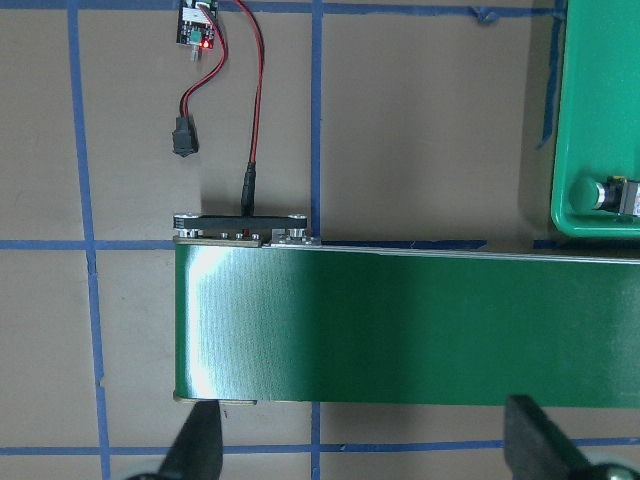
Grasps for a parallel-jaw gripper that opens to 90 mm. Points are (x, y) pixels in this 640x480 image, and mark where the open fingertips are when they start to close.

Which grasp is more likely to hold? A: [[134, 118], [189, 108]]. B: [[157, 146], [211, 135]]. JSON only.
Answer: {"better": "B", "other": "slips"}

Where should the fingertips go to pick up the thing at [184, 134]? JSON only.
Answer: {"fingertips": [[164, 136], [206, 135]]}

